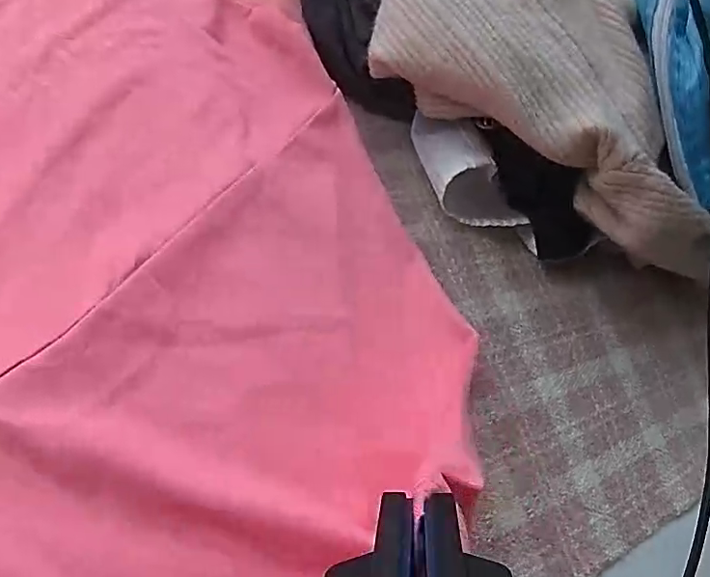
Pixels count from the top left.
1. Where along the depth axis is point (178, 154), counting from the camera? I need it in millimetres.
231 mm
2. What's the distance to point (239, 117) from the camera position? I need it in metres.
0.252 m
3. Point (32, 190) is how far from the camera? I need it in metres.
0.200 m
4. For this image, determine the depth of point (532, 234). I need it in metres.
0.261 m
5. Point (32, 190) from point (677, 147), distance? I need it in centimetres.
25.9 cm
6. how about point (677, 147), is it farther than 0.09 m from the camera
yes
